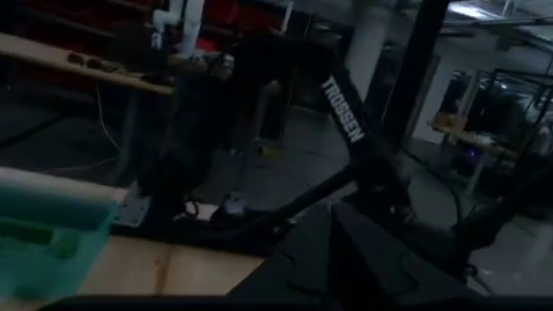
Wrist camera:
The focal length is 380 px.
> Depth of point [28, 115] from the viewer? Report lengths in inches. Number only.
135.4
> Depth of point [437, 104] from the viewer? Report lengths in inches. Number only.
182.7
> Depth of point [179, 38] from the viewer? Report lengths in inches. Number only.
99.5
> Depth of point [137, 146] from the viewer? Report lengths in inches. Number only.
117.9
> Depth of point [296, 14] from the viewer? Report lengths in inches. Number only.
183.4
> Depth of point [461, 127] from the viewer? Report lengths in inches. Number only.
167.8
